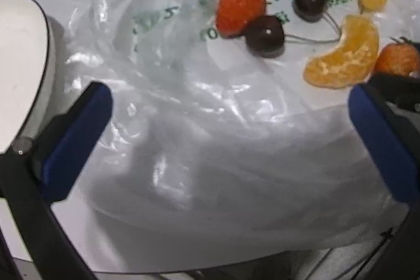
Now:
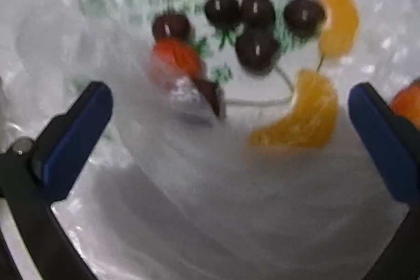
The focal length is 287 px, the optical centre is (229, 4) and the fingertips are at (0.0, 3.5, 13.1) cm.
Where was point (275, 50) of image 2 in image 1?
out of view
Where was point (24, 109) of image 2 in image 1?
[86, 47]
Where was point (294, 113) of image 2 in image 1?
[344, 46]
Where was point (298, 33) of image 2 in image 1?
out of view
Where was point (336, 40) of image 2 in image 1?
out of view
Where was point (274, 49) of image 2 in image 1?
out of view
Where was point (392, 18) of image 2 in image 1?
out of view
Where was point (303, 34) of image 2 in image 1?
out of view
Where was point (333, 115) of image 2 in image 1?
[376, 47]
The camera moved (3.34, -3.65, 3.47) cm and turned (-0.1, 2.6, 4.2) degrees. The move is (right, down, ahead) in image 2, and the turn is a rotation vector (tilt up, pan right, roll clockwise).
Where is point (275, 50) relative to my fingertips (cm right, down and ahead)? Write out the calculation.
Match in image 1: out of view, so can't triangulate
Depth ~ 16.9 cm
Right of the camera = (x - centre x) * depth / focal length = (275 - 229) * 16.9 / 287 = 2.7 cm
Down from the camera = (y - centre y) * depth / focal length = (50 - 4) * 16.9 / 287 = 2.7 cm
From the fingertips = (right, down, depth) - fingertips = (2.7, 2.7, 16.9) - (0.0, 3.5, 13.1) = (2.7, -0.8, 3.8) cm
Between the fingers? no
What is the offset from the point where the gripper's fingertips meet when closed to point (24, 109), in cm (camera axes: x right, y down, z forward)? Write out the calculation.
Match in image 1: (86, 47)
Lens distortion: too large to triangulate
Depth ~ 15.1 cm
Right of the camera ~ -14.1 cm
Down from the camera ~ 7.2 cm
From the fingertips = (right, down, depth) - fingertips = (-14.1, 7.2, 15.1) - (0.0, 3.5, 13.1) = (-14.1, 3.7, 2.0) cm
Between the fingers? no
